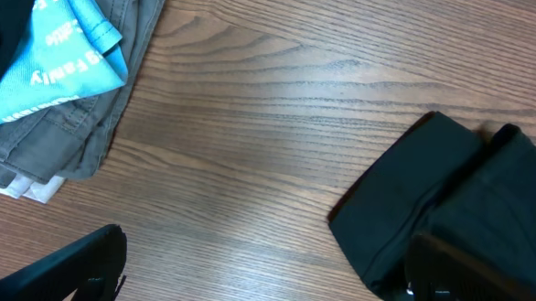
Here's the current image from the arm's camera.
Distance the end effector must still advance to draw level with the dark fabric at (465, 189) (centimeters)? 14.7 centimeters
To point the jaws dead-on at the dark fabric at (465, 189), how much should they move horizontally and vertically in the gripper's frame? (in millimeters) right 177 millimeters and down 87 millimeters
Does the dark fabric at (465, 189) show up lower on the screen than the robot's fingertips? no
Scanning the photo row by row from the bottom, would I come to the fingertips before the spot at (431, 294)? no
